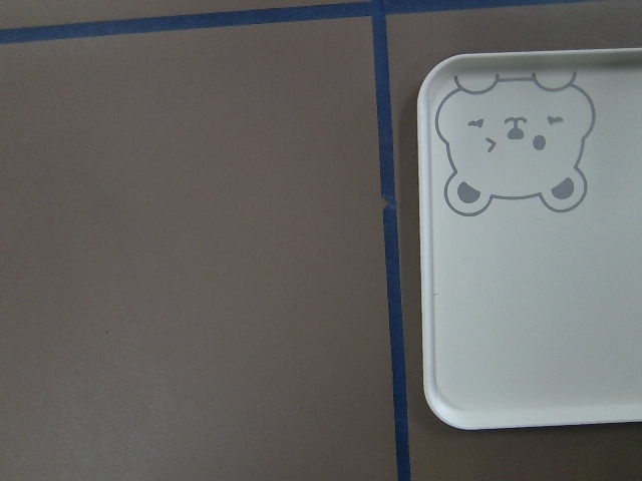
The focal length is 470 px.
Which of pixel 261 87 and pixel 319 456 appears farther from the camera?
pixel 319 456

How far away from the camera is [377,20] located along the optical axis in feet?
1.072

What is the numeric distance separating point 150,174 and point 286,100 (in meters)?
0.111

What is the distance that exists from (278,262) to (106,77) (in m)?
0.179

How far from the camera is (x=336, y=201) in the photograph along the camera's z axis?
1.111 feet

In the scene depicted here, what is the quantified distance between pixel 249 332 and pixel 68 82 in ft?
0.727

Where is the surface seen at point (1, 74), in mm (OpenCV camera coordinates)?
(-229, -121, 332)

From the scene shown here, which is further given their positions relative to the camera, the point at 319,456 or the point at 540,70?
the point at 319,456

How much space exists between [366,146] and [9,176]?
0.854 ft

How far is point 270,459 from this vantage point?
0.356 metres

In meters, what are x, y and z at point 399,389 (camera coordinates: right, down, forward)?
(0.059, 0.110, 0.350)

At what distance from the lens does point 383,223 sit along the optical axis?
340 mm

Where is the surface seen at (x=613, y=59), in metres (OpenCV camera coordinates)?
(0.204, -0.128, 0.324)

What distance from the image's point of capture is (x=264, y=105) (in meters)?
0.333

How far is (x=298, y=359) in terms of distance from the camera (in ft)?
1.146

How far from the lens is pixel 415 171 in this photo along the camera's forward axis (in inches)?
13.22

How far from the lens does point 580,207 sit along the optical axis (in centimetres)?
33.6

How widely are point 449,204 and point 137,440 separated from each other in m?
0.293

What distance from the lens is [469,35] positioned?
32.7 centimetres

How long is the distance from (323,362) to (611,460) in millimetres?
233
